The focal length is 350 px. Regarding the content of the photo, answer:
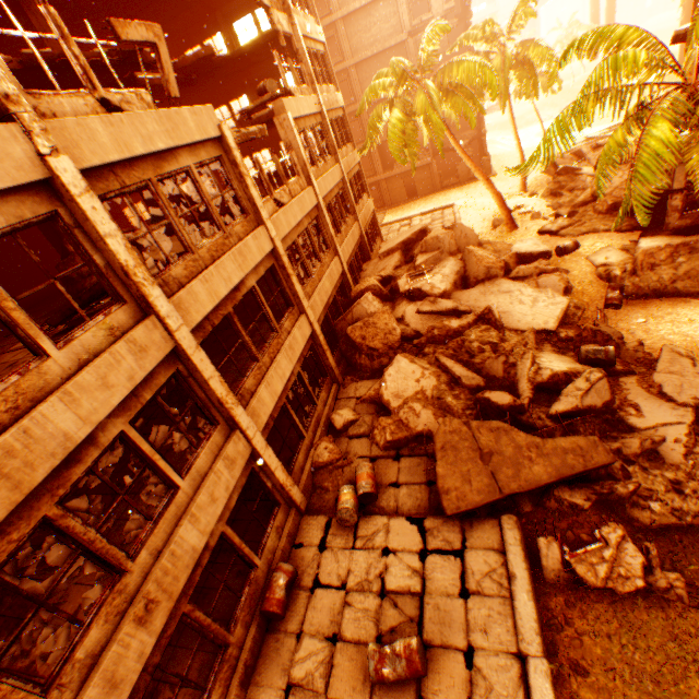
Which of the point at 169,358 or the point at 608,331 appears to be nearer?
the point at 169,358

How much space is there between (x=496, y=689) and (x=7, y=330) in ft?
49.6

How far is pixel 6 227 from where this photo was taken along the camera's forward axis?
4461 mm

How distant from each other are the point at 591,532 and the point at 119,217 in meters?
27.8

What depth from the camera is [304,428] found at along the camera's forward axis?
11688 millimetres

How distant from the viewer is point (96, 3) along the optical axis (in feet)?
46.1

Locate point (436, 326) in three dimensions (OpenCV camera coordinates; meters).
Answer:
(2.97, -0.80, 11.95)

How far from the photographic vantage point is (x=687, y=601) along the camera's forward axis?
593 centimetres

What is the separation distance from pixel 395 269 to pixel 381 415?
8.75m

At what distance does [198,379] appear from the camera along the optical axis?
22.9 feet

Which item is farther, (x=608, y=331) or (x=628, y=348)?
(x=608, y=331)

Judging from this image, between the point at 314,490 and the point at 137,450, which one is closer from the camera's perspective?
the point at 137,450

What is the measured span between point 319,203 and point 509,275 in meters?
8.48

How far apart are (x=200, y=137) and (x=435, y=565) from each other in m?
10.9

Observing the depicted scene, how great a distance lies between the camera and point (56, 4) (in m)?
13.2

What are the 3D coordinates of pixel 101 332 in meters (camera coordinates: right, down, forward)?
(-3.81, -0.26, 5.36)

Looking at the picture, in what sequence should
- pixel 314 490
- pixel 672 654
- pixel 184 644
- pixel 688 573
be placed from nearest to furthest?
pixel 672 654 < pixel 688 573 < pixel 184 644 < pixel 314 490

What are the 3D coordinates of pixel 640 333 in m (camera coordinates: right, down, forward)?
(9.63, -0.52, 11.56)

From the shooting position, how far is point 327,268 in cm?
1444

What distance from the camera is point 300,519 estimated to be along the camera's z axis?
9.45 metres

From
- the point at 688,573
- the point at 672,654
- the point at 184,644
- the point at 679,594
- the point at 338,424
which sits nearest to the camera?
the point at 672,654

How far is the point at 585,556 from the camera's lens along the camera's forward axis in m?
6.43

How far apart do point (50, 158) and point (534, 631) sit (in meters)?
10.5
